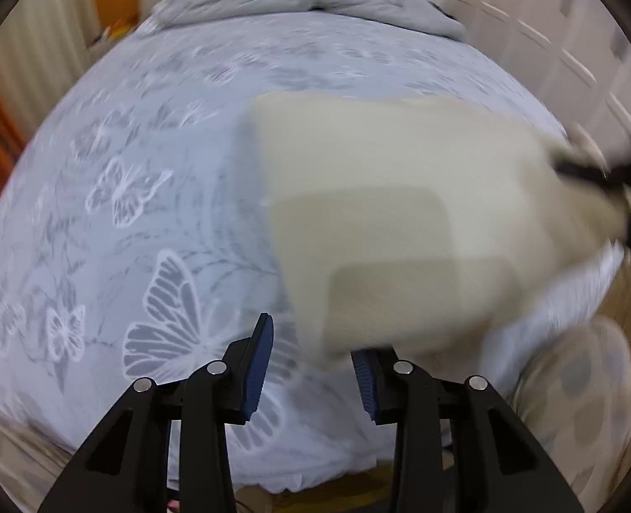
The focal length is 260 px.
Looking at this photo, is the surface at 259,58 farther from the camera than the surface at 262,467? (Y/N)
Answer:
Y
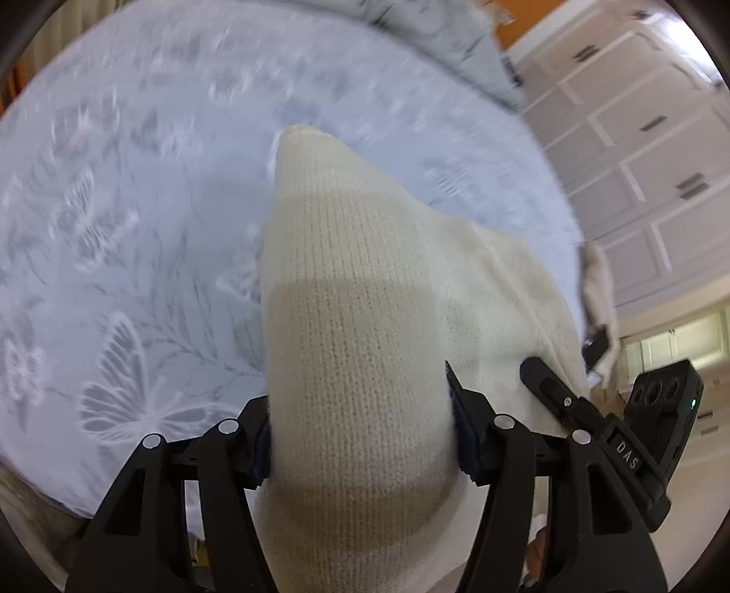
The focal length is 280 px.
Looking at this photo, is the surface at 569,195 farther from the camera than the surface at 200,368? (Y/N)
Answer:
Y
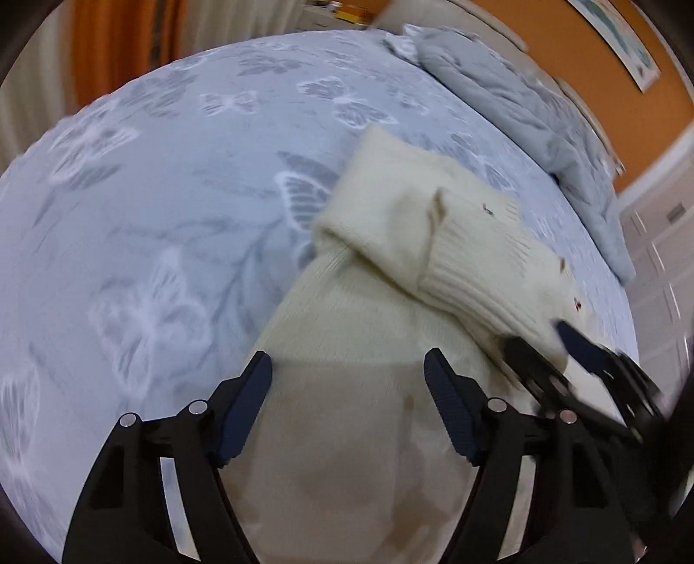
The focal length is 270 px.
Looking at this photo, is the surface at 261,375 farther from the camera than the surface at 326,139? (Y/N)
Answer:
N
